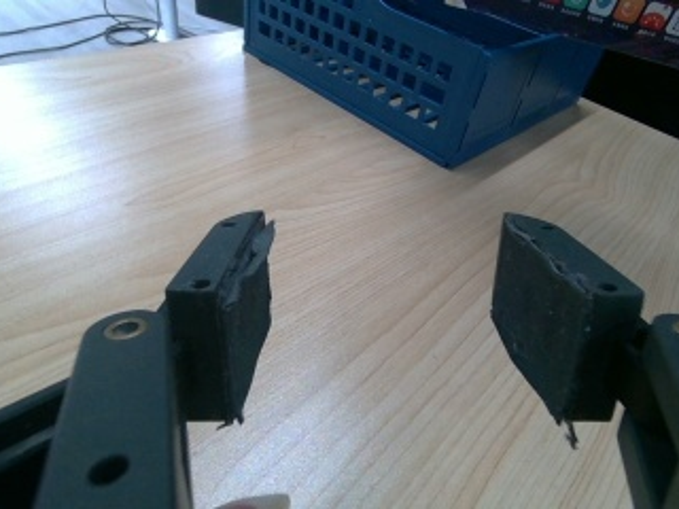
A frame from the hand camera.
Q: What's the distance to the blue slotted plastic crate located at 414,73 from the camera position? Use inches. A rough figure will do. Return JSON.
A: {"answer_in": 13}
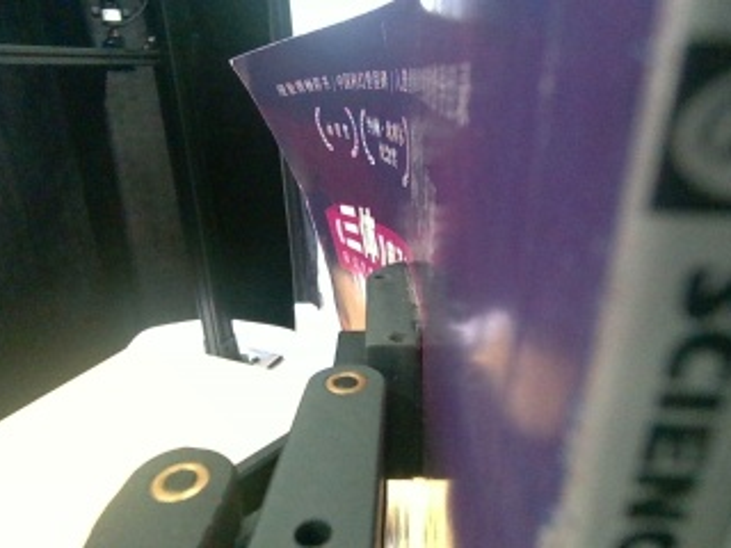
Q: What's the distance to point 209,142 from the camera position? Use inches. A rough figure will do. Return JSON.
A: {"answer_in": 60}
